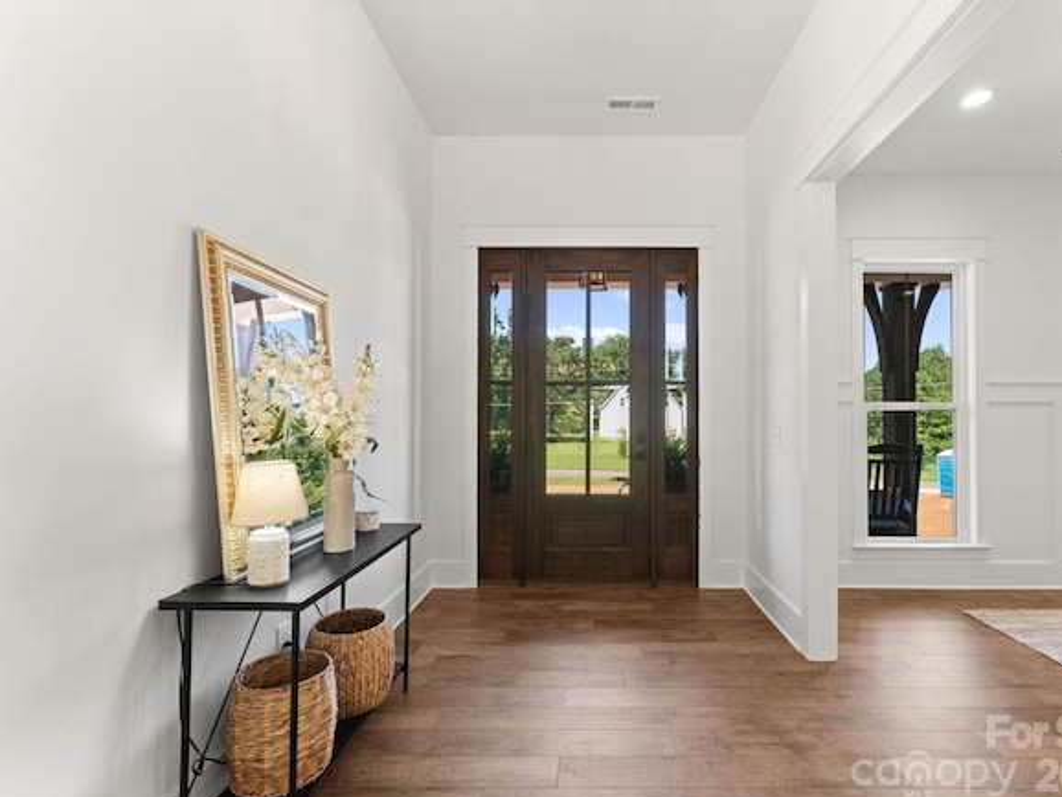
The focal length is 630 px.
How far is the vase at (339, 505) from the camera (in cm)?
227.5
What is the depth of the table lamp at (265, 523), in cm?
176.5
